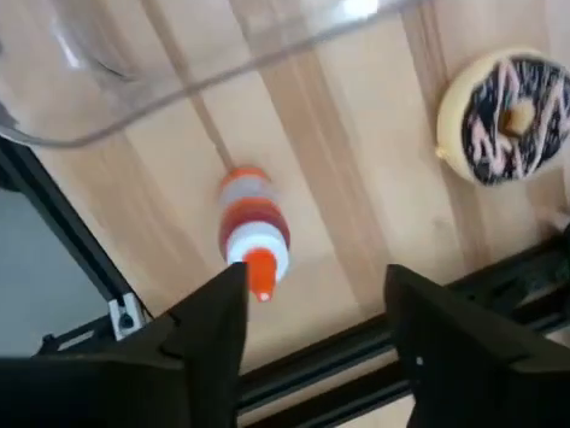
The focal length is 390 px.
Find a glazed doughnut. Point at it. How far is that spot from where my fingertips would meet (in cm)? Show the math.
Where the fingertips would meet: at (319, 280), depth ≈ 10.9 cm
Glazed doughnut: at (506, 104), depth ≈ 23.1 cm
Forward = object depth - fingertip depth = 23.1 - 10.9 = 12.2 cm
Right of the fingertips ≈ 12.3 cm
Down from the fingertips ≈ -8.3 cm
Straight-line distance = √(forward² + right² + down²) = √(12.2² + 12.3² + (-8.3)²) = 19.2 cm
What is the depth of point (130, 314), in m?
0.274
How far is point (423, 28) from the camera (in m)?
0.236
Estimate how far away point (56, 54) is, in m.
0.214
